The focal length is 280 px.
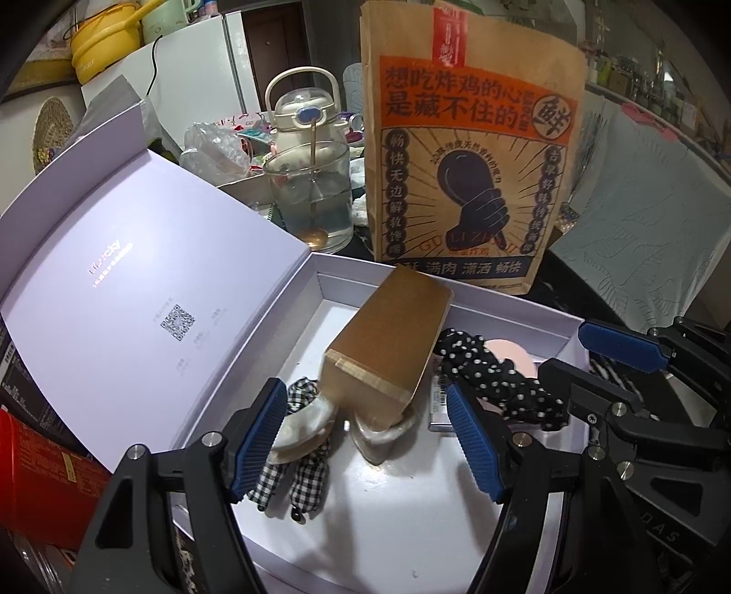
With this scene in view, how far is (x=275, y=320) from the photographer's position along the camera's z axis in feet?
0.645

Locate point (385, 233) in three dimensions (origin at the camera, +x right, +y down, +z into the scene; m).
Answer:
(0.015, -0.055, 0.197)

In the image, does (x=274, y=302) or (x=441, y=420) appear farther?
(x=274, y=302)

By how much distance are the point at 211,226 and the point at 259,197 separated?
0.070 meters

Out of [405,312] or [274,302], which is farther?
[274,302]

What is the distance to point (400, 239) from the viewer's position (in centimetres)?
20.4

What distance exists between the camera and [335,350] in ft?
0.417

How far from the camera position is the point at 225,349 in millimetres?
162

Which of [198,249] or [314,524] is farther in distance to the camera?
[198,249]

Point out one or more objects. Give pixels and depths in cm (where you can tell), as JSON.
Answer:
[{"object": "glass water jug", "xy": [311, 182]}, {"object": "tall printed paper bag", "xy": [466, 160], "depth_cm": 15.6}, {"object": "checked fabric bow", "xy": [306, 485], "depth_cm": 14.6}, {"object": "open lavender gift box", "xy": [503, 310], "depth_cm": 18.8}, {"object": "gold rectangular box", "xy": [389, 337], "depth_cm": 14.1}]

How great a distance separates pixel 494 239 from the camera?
19.9 cm

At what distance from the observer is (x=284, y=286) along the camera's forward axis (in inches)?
7.87

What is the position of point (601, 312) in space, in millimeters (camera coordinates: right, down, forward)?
(262, 4, 227)

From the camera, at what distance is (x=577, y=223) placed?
22.29 inches

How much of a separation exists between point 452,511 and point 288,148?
0.378m

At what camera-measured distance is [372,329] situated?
0.143 meters

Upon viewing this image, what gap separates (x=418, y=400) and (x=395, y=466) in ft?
0.167

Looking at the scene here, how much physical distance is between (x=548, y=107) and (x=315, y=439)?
250 millimetres
